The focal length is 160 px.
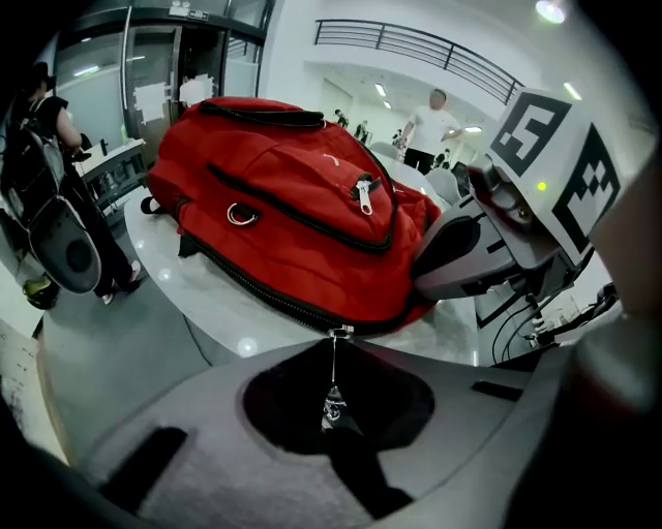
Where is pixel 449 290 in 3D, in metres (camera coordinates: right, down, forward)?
(0.096, 0.022, 0.110)

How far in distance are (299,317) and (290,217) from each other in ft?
0.312

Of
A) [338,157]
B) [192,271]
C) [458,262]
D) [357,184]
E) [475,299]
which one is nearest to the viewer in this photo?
[458,262]

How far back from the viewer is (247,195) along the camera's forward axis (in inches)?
5.65

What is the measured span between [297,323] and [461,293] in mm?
136

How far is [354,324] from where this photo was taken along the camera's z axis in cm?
12.2

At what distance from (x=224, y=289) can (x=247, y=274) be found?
0.111ft

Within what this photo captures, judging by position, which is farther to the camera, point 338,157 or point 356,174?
point 338,157

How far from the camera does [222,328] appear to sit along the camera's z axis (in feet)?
0.332

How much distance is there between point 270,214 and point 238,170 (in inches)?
2.10

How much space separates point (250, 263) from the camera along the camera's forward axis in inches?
4.58

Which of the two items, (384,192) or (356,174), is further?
(384,192)

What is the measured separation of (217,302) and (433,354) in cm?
20.1

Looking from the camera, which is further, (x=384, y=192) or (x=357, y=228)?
(x=384, y=192)

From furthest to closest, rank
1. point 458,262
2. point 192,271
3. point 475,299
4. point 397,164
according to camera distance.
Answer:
point 397,164 > point 475,299 > point 192,271 > point 458,262

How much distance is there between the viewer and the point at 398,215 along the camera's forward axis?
0.207 meters

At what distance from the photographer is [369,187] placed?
169 millimetres

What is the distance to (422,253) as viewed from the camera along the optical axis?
144 millimetres

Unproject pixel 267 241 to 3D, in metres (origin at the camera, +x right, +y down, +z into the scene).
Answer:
(-0.060, -0.021, 0.139)

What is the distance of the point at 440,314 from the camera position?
15.3 cm

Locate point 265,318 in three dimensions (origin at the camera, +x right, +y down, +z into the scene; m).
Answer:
(-0.052, 0.043, 0.114)

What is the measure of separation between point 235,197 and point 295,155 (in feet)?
0.251

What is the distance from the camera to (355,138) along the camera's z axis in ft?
0.781
